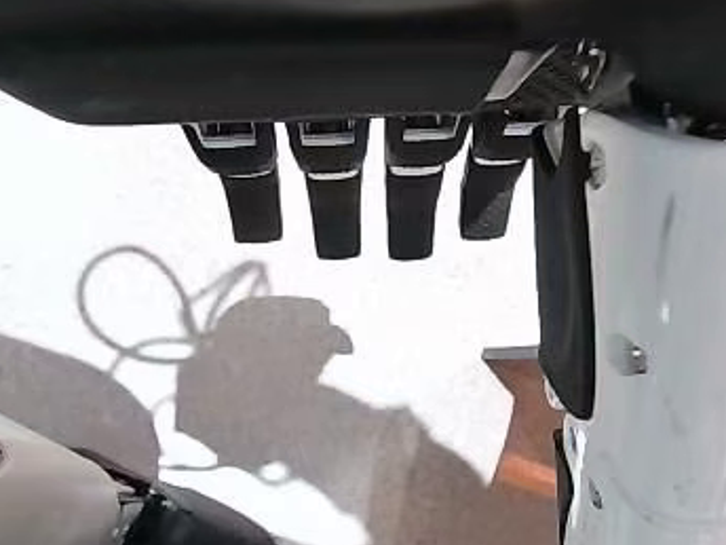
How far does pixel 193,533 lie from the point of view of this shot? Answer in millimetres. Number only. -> 434
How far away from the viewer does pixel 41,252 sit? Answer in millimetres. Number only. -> 512
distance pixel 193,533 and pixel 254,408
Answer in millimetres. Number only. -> 108
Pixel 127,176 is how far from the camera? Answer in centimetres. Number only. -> 54.2
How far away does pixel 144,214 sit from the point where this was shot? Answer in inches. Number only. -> 21.1
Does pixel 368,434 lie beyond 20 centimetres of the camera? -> Yep
